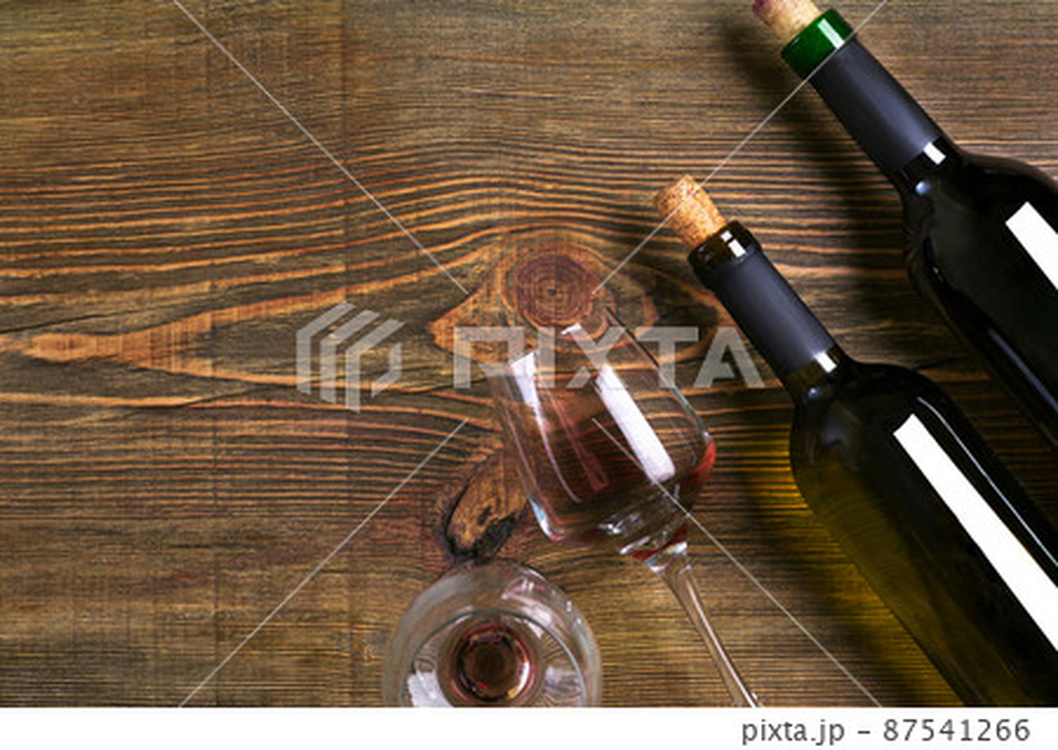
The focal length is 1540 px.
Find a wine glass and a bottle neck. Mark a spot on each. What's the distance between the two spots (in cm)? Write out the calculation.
Wine glass: pixel (610, 454), depth ≈ 66.4 cm
Bottle neck: pixel (767, 309), depth ≈ 63.7 cm
Offset across the image ≈ 8.8 cm
Depth offset = 66.4 - 63.7 = 2.7 cm
Straight-line distance = √(offset across the image² + depth offset²) = √(8.8² + 2.7²) = 9.2 cm
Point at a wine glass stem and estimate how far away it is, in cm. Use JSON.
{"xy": [694, 610], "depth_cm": 70.5}
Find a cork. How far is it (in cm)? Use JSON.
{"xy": [690, 212], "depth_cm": 67.3}
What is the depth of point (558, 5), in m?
0.741
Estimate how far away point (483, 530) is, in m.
0.733
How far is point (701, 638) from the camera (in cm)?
72.2
